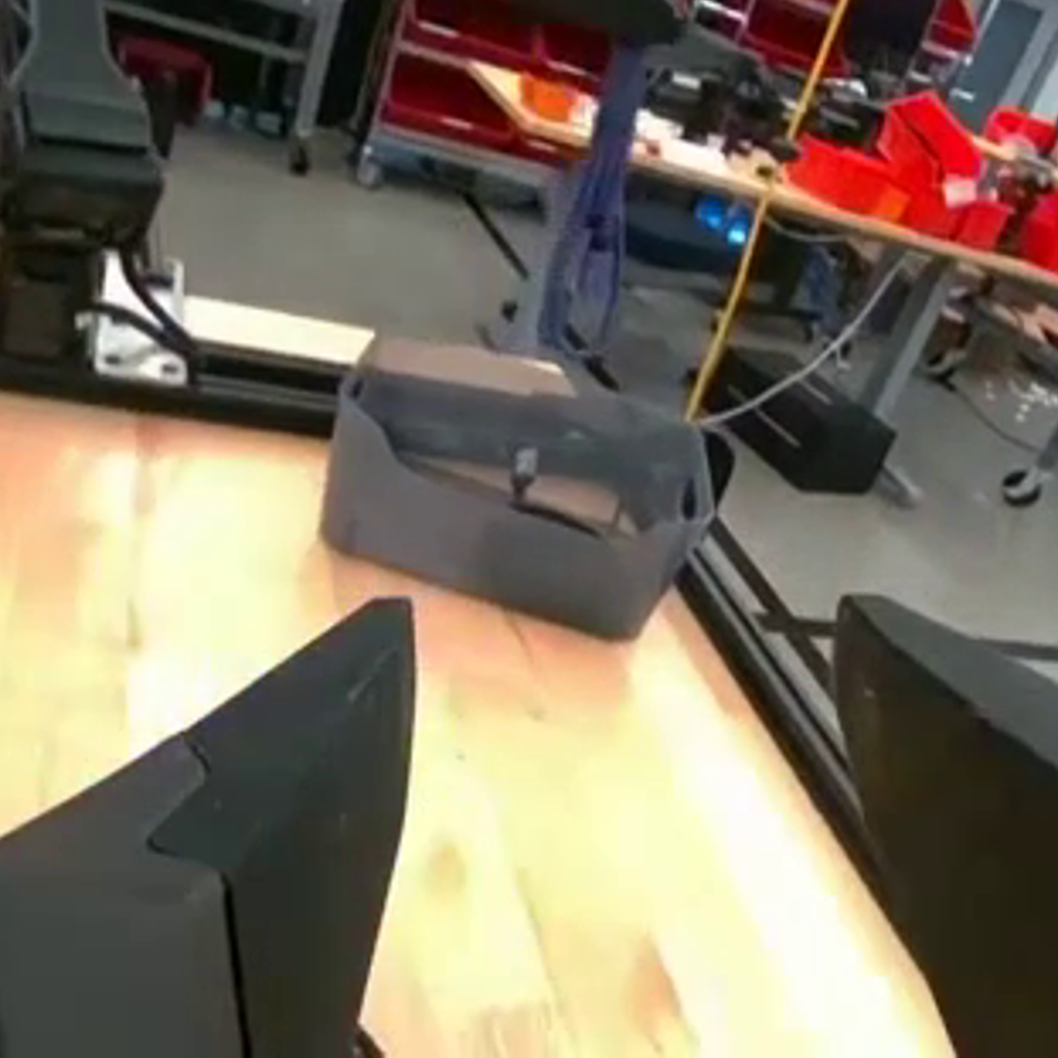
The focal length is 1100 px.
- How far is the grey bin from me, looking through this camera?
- I'd estimate 59.5cm.
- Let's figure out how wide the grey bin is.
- Looks like 17.9cm.
